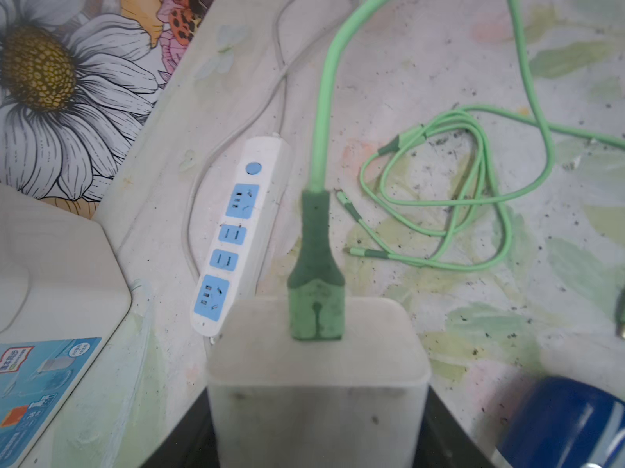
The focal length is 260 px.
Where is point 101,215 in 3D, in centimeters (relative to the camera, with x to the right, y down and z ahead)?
(-35.0, -3.0, 44.7)

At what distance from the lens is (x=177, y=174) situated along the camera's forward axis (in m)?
0.384

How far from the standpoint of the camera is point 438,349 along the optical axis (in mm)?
178

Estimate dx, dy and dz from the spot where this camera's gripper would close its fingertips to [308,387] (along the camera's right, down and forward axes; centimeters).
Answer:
(-0.4, -1.4, -3.5)

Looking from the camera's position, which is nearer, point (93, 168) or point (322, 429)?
point (322, 429)

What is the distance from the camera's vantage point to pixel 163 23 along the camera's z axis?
48.3 cm

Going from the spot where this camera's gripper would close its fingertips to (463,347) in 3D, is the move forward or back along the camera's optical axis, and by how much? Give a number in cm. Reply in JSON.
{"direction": "forward", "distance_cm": 7.5}

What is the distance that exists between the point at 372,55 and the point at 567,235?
0.237 meters

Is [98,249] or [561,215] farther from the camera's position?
[98,249]

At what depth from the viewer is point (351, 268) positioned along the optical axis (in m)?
0.222

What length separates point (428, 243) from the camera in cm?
19.9

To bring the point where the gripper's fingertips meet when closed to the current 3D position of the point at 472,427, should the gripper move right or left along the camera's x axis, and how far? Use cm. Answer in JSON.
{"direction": "right", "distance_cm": 9.4}

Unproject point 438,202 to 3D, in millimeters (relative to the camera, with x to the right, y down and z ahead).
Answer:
(99, -23, 202)

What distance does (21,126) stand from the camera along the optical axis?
39.6cm

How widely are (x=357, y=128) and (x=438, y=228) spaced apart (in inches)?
4.93

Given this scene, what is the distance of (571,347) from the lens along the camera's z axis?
0.149m

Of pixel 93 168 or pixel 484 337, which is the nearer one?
pixel 484 337

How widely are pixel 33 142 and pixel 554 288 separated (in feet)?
2.130

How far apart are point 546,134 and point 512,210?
6.0 cm

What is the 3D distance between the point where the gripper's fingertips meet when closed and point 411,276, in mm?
127

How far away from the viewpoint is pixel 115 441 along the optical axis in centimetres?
29.0

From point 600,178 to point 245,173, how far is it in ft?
0.922

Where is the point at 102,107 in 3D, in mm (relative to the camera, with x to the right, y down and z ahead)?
(-361, -206, 458)

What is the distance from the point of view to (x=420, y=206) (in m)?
0.209

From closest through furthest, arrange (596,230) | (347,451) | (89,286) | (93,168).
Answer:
(347,451) < (596,230) < (89,286) < (93,168)

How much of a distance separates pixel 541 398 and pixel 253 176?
0.862 feet

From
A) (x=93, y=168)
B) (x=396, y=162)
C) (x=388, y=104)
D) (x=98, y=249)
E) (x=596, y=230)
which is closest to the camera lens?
(x=596, y=230)
